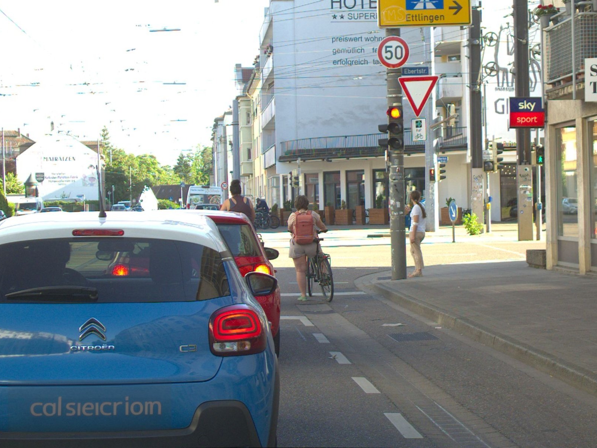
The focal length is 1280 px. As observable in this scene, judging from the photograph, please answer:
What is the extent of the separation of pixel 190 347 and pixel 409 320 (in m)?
11.2

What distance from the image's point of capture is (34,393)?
553 cm

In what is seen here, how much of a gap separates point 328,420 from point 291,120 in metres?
65.4

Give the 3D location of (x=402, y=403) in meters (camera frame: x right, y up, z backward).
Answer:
(0.81, -1.39, -9.97)

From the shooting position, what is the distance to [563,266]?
2317 centimetres

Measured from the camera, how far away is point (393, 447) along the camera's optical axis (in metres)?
8.21

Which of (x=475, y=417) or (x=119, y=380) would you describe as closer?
(x=119, y=380)

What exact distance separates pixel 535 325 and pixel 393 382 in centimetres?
338

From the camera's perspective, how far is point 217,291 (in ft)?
19.1

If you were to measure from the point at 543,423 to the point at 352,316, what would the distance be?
355 inches

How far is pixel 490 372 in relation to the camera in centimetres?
1146

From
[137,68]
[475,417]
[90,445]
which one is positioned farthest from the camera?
[137,68]

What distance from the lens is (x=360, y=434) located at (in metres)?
8.70

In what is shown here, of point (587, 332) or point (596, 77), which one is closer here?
point (587, 332)

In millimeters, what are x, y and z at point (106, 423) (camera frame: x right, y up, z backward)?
(-823, -851, -5485)

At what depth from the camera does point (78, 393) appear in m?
5.41

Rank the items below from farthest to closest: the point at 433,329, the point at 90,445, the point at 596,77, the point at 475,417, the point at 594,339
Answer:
the point at 596,77 → the point at 433,329 → the point at 594,339 → the point at 475,417 → the point at 90,445

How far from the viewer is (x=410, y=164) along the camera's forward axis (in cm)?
6917

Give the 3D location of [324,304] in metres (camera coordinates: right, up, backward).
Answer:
(0.41, -1.25, -19.90)

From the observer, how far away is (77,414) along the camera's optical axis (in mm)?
5523

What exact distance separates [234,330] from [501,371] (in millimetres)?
6255

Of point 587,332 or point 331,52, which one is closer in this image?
point 587,332

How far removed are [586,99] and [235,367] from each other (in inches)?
566
